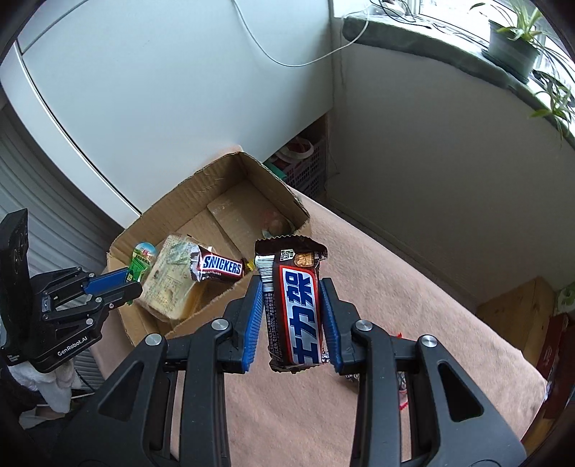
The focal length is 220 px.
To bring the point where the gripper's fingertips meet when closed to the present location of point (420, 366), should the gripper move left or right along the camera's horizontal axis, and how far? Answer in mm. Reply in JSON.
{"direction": "right", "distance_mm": 43}

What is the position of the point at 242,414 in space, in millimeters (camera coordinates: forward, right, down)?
(183, -54, 215)

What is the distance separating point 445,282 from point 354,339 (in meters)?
1.057

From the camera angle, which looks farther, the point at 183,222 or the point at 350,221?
the point at 350,221

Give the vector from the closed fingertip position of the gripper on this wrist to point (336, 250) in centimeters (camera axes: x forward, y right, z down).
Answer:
(14.2, 5.9, -0.7)

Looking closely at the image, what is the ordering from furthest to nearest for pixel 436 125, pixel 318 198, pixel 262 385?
pixel 318 198, pixel 436 125, pixel 262 385

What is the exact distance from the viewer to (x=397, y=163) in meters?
0.623

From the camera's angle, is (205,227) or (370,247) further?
(205,227)

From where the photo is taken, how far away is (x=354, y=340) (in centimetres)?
7.0

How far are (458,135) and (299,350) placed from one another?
23.08 inches

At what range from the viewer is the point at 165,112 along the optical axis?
0.279 metres

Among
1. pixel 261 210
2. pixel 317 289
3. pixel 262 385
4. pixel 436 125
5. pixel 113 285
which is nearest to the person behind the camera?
pixel 317 289

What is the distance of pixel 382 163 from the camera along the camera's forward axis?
2.199 feet

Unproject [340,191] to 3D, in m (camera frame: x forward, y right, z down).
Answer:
(0.963, 0.230, -0.158)

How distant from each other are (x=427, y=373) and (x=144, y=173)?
1.362ft

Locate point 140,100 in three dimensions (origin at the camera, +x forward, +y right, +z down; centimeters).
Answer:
(23.3, -21.9, -18.8)

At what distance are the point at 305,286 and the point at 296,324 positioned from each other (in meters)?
0.019

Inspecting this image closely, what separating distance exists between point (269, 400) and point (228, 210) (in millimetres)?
261

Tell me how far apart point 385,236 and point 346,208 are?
228 millimetres

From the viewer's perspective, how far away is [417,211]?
703 millimetres

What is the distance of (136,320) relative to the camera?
21.6 cm

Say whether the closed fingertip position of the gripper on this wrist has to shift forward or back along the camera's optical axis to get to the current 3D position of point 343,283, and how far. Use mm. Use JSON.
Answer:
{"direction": "forward", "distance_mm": 121}

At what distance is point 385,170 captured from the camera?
68.5 centimetres

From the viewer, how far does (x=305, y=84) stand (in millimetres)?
484

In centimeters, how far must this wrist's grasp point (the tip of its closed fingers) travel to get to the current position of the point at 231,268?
12.9

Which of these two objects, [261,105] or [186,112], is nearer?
[186,112]

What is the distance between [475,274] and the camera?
64.0 centimetres
